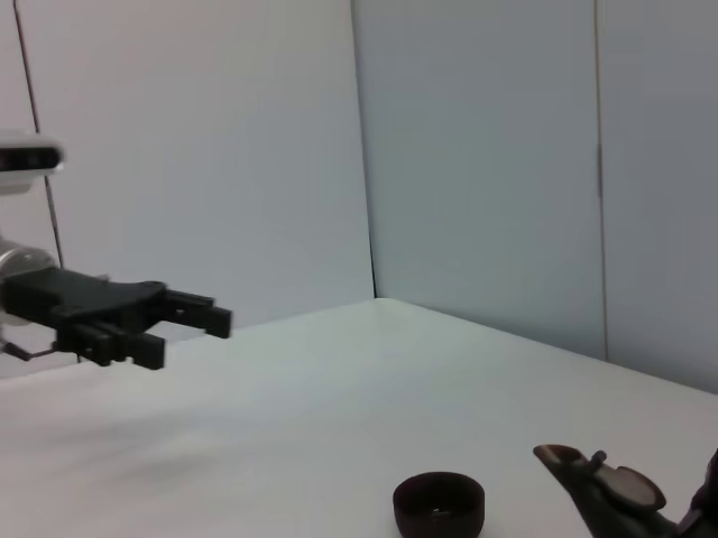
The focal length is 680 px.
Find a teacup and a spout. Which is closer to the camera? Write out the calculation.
Teacup: pixel (439, 504), depth: about 39.1 cm
Spout: pixel (595, 479), depth: about 27.0 cm
Depths: 27.0 < 39.1
Closer to the camera: spout
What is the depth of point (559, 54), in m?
0.64
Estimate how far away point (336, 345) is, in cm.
77.0
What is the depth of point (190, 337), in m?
0.85
